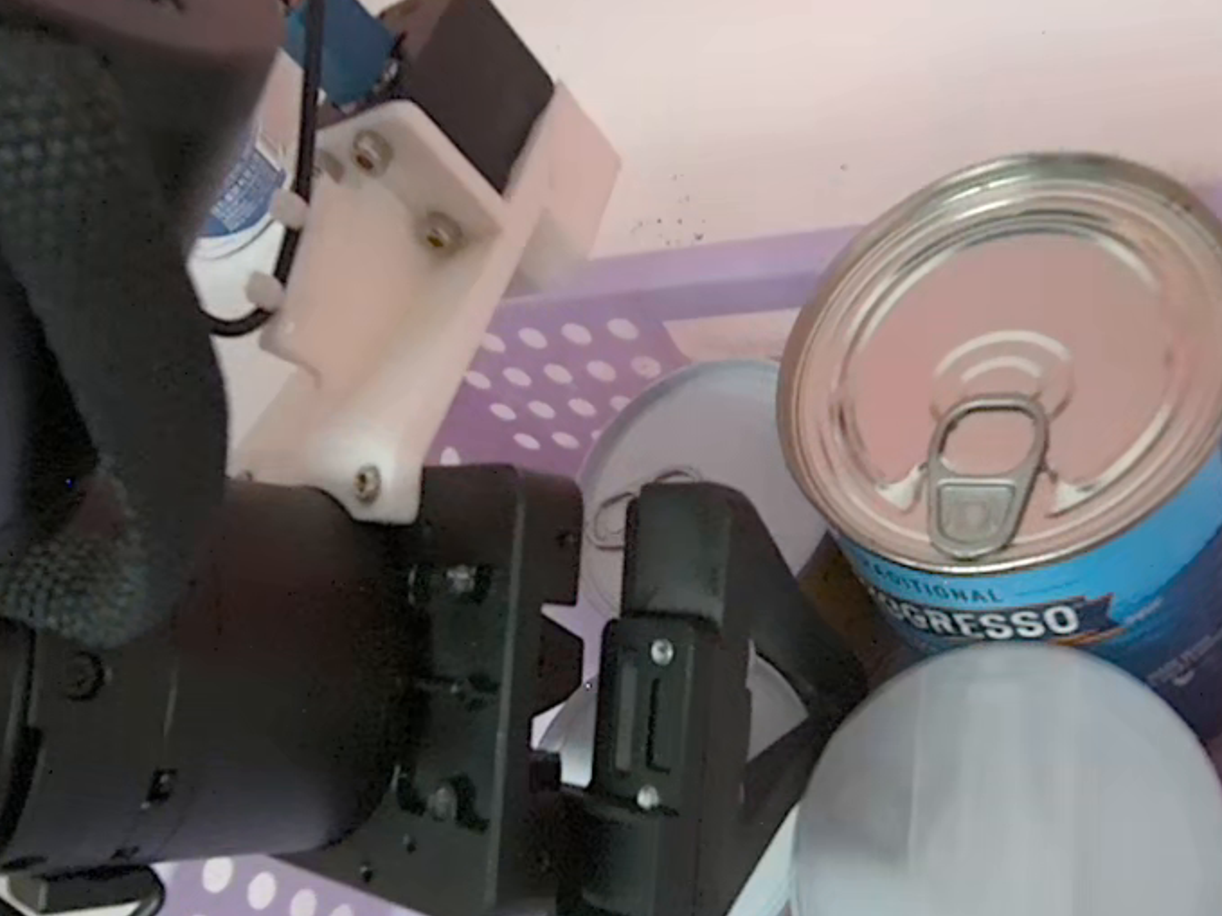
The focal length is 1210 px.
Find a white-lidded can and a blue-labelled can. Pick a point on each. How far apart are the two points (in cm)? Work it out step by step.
White-lidded can: at (1014, 852), depth: about 20.9 cm
Blue-labelled can: at (1026, 341), depth: about 22.8 cm
Offset across the image: about 8.6 cm
Depth offset = 22.8 - 20.9 = 1.9 cm
Distance = sqrt(offset across the image^2 + depth offset^2) = sqrt(8.6^2 + 1.9^2) = 8.8 cm
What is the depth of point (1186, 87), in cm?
38.2
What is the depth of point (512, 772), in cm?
18.1
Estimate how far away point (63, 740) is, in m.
0.155
